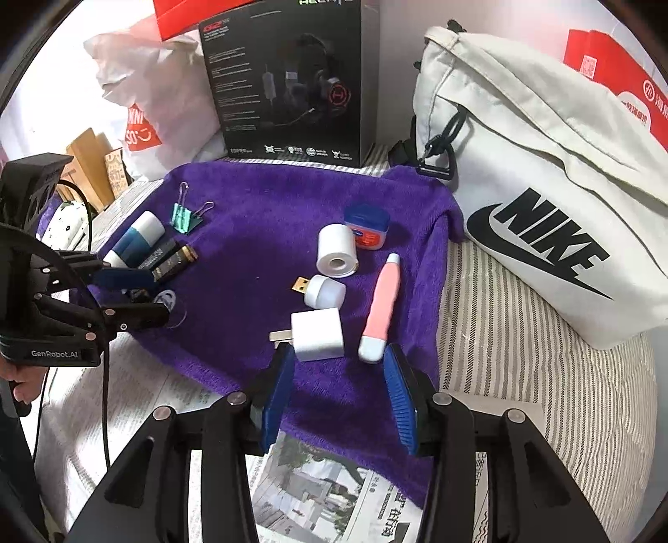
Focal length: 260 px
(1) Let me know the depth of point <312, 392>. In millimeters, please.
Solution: Estimated at 150 millimeters.
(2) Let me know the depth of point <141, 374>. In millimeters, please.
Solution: Estimated at 156 millimeters.
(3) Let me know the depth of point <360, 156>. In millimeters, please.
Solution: Estimated at 293 millimeters.
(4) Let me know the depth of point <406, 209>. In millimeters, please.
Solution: Estimated at 219 millimeters.
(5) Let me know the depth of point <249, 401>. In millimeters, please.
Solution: Estimated at 74 millimeters.
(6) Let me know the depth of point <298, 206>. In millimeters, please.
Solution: Estimated at 249 millimeters.
